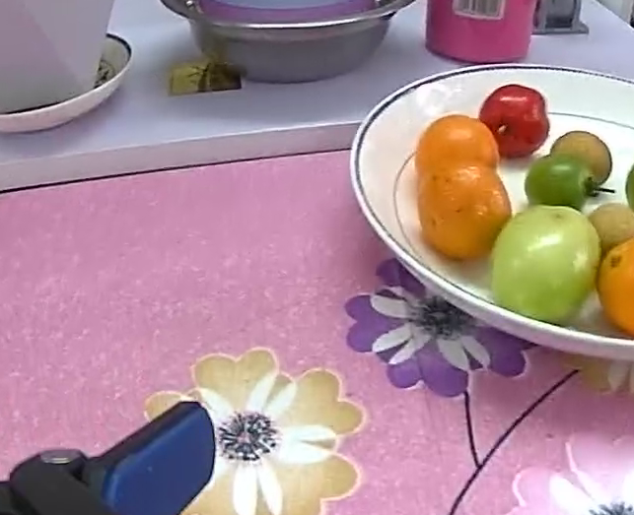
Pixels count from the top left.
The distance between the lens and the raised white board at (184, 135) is 13.9 inches.
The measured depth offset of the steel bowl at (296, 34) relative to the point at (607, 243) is 3.6 inches.
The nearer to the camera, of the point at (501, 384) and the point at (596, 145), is the point at (501, 384).
